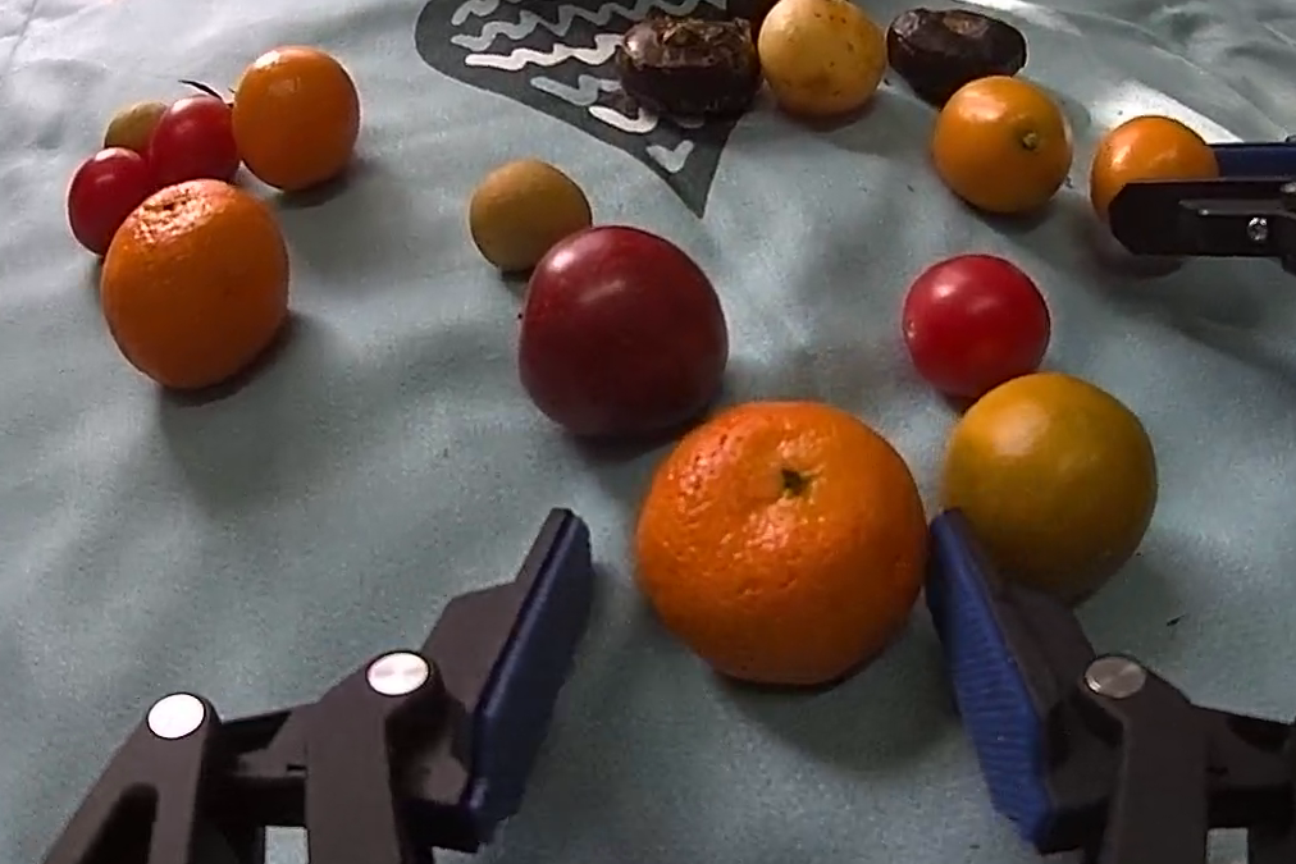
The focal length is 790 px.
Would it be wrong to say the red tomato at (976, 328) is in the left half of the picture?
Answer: yes
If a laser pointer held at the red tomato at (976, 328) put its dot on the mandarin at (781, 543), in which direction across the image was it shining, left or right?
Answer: left
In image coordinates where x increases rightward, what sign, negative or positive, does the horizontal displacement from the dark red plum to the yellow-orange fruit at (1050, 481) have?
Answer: positive
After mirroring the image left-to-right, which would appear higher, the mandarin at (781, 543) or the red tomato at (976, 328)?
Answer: the red tomato
